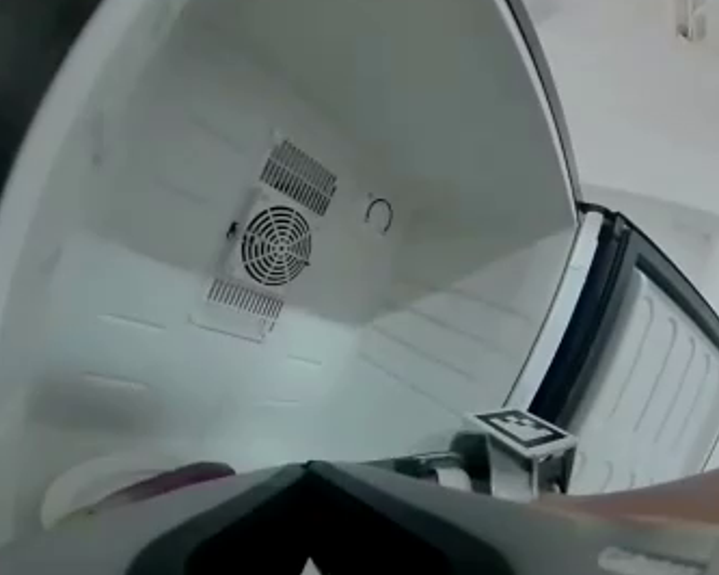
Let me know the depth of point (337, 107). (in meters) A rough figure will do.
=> 0.27 m
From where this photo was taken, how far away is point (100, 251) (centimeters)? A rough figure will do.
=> 20 cm
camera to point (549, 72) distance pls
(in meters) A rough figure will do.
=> 0.19 m
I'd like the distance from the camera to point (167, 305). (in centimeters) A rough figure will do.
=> 26 cm
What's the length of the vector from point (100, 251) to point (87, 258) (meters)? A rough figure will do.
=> 0.01 m
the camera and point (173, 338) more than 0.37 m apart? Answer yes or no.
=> no
